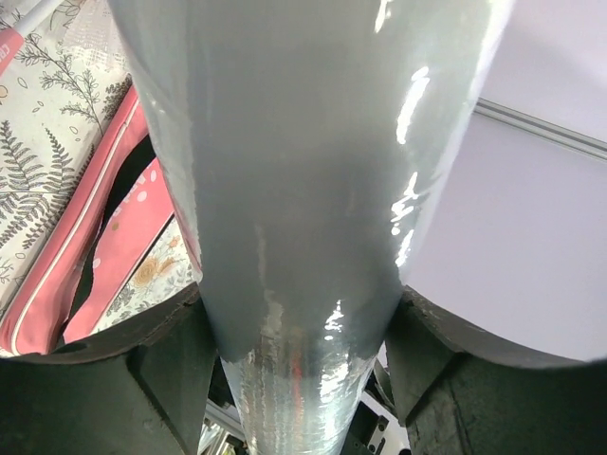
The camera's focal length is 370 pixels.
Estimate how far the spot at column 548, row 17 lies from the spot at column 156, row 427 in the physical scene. The spot at column 548, row 17 lies at a distance from the spot at column 156, row 427 of about 74.1 centimeters.
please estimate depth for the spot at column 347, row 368 The spot at column 347, row 368 appears at a camera distance of 10.8 centimeters.
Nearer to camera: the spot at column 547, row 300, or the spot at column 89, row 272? In the comparison between the spot at column 547, row 300 and the spot at column 89, row 272, the closer to the camera is the spot at column 89, row 272.
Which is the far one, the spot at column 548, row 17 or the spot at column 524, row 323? In terms of distance to the camera, between the spot at column 548, row 17 and the spot at column 524, row 323 the larger belongs to the spot at column 524, row 323.
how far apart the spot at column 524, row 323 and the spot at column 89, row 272 Taking depth into account, the spot at column 524, row 323 and the spot at column 89, row 272 are 89.4 centimeters apart.
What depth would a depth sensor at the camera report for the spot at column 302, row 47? The spot at column 302, row 47 is at a depth of 4.7 centimeters.
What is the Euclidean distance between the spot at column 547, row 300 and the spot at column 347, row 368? The Euclidean distance from the spot at column 547, row 300 to the spot at column 347, row 368 measures 92.2 centimeters.
